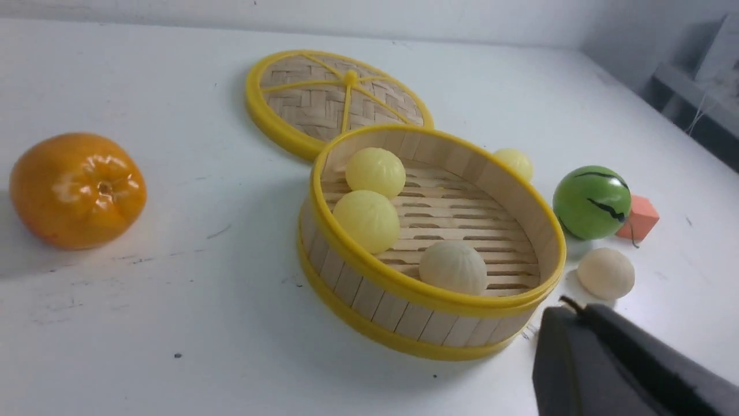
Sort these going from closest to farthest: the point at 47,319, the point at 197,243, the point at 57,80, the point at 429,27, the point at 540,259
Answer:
the point at 47,319 < the point at 197,243 < the point at 540,259 < the point at 57,80 < the point at 429,27

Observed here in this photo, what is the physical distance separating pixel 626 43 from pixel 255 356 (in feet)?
3.56

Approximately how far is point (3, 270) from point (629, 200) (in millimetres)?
542

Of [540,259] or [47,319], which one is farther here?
[540,259]

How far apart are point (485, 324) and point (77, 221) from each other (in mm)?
284

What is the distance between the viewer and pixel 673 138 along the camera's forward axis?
87.0cm

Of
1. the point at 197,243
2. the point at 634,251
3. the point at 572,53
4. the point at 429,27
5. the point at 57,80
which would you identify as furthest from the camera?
the point at 572,53

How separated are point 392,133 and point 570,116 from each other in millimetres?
427

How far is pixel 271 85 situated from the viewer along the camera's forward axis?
57.3 cm

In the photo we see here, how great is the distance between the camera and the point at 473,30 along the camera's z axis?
0.90 m

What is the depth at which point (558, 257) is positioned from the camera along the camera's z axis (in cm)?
42.4

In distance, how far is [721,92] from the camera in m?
1.20

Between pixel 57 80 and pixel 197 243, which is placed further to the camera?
pixel 57 80

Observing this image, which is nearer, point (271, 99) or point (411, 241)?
point (411, 241)

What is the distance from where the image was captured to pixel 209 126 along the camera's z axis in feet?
1.73

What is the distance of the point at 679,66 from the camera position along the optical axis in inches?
48.86

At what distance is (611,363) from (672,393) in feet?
0.03

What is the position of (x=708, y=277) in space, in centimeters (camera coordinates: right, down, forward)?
(37.6, 7.0, 58.6)

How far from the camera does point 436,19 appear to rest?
33.35 inches

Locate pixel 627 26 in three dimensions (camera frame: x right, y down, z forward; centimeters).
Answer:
(52.3, -38.5, 107.5)

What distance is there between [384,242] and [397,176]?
2.99 inches

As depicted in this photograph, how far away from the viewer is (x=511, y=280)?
1.444ft

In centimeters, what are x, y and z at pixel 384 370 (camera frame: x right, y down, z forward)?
(0.8, 11.1, 37.1)
